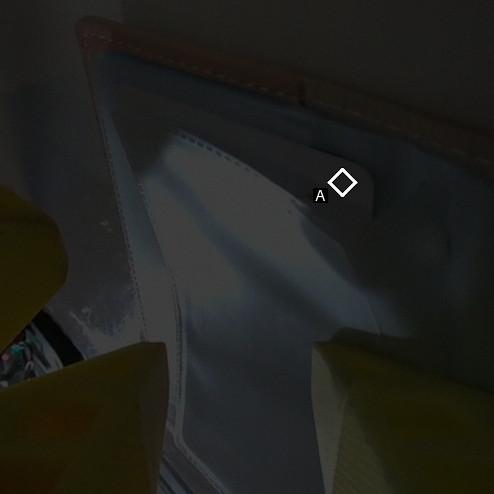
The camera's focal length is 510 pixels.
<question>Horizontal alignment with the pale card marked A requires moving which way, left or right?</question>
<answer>right</answer>
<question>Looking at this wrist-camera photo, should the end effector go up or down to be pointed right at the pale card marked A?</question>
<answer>up</answer>
